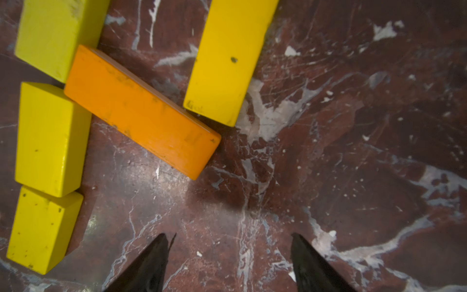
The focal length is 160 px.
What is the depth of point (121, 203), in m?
0.12
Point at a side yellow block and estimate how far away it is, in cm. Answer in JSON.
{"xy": [239, 20], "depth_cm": 7.9}
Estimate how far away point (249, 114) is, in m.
0.10
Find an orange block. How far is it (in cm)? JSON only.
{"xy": [103, 86], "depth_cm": 9.0}
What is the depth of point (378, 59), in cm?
9.2
